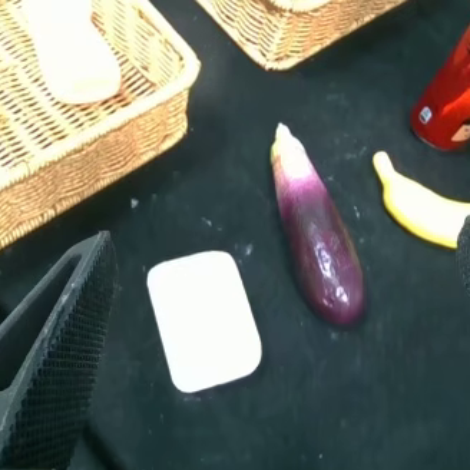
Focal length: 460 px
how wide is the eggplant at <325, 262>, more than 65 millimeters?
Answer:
no
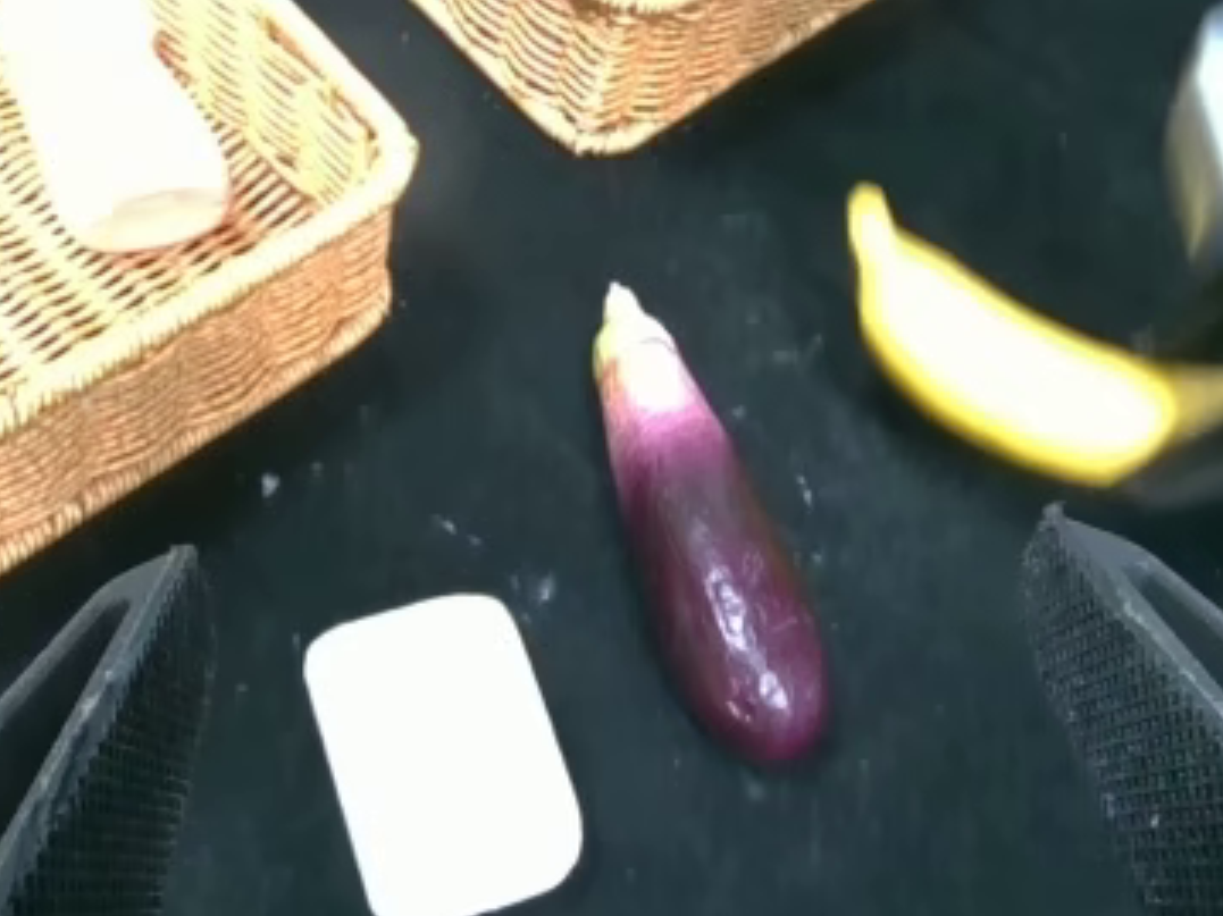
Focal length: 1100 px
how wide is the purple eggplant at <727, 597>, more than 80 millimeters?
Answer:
no
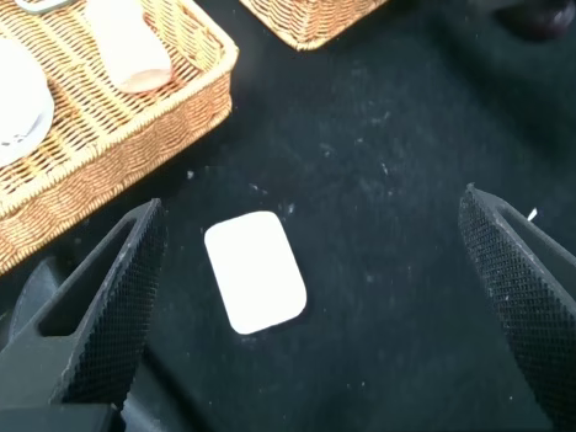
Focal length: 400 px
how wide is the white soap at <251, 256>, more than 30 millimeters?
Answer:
yes
